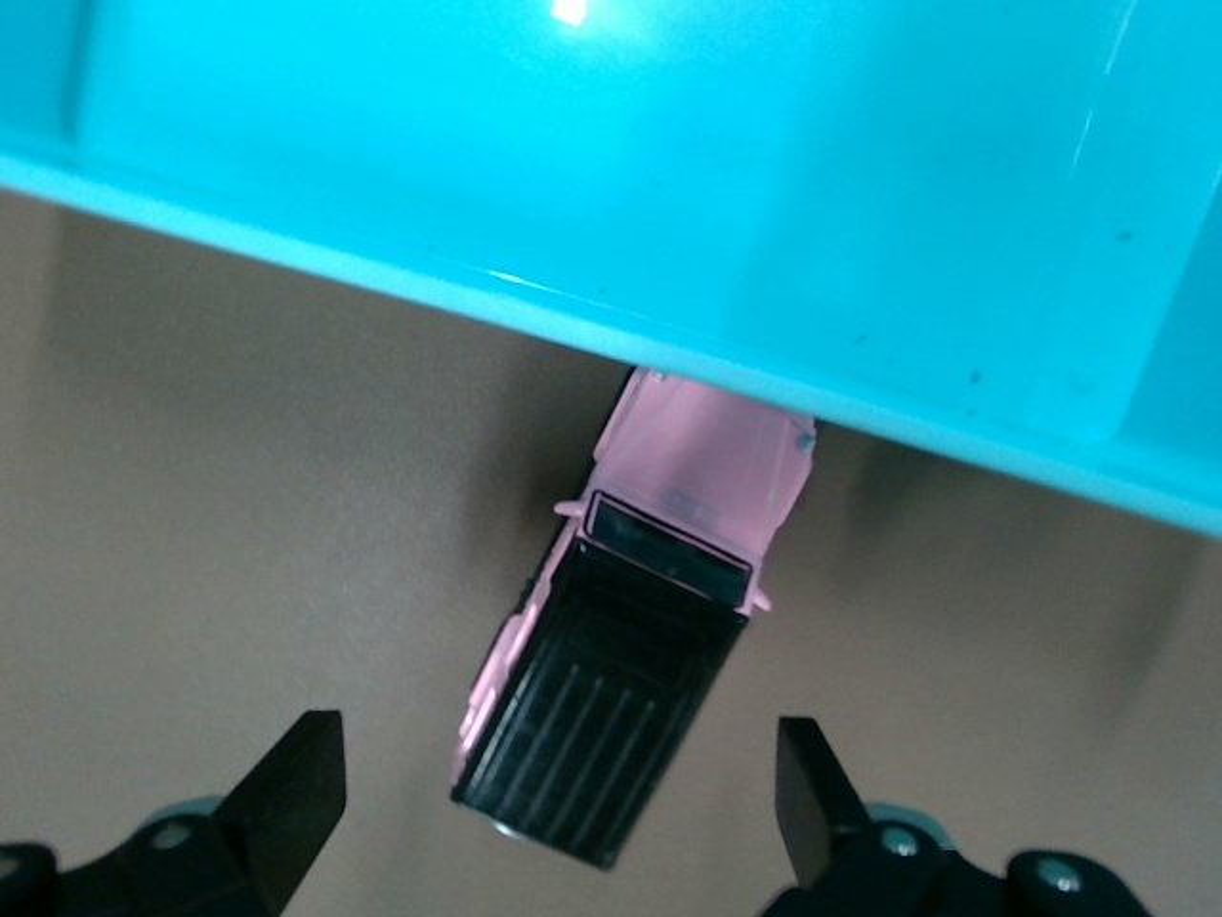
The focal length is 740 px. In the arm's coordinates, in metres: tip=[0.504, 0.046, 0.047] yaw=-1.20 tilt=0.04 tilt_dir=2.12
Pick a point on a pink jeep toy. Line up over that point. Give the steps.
Pink jeep toy: pixel (631, 629)
Going straight down, the gripper lands at: (569, 717)
Offset right in the picture ≈ 0.015 m
Offset up in the picture ≈ 0.021 m
Picture right, in the arm's axes = (cos(yaw), sin(yaw)) = (cos(-1.20), sin(-1.20)) = (0.362, -0.932)
Picture up, in the arm's axes = (-sin(yaw), cos(yaw)) = (0.932, 0.362)
Move = offset right × picture right + offset up × picture up = 0.015 × (0.362, -0.932) + 0.021 × (0.932, 0.362) = (0.025, -0.006) m
New position = tip + move = (0.504, 0.046) + (0.025, -0.006) = (0.529, 0.040) m
Length of the move = √(0.025² + (-0.006)²) = 0.026 m
Lined up already (within 0.02 m)? 0.026 ≥ 0.02, so no
